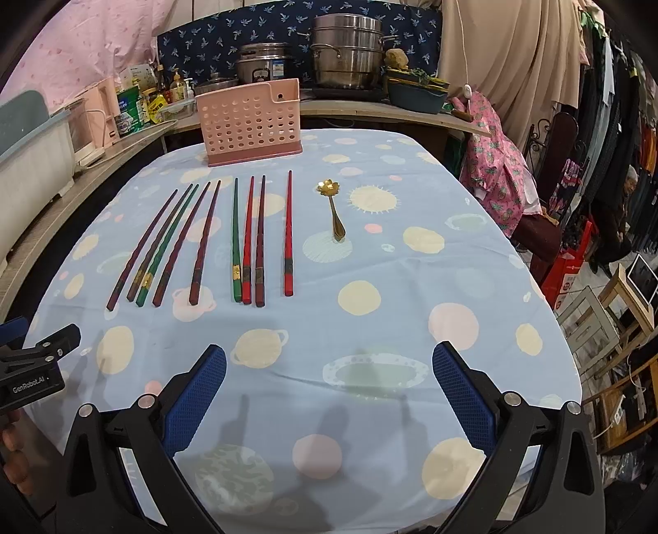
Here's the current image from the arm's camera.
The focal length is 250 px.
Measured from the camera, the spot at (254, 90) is 33.2cm away.
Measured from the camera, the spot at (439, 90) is 64.2cm away.
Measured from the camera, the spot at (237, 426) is 13.7cm away.
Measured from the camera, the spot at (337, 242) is 25.8cm away.
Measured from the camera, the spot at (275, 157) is 42.9cm away.
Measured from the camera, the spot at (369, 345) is 18.1cm away.
